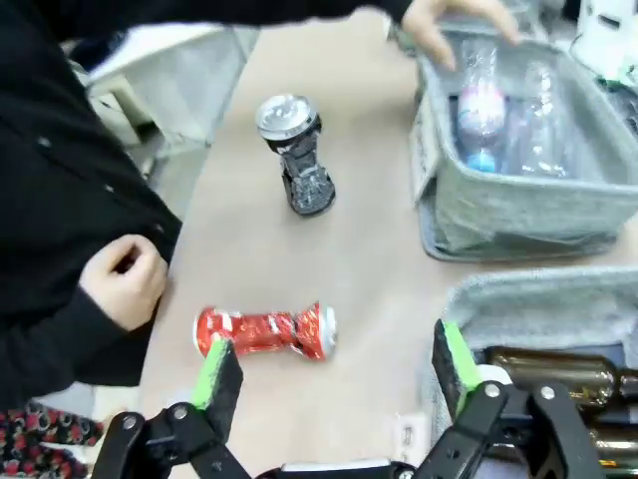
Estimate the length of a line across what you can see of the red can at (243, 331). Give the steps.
Actual span ≈ 12.7 cm
Opposite edges: (193, 331), (335, 331)
Apparent span = 335 - 193 = 142 px
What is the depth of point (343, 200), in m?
0.409
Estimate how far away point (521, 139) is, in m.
0.350
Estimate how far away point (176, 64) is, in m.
1.687
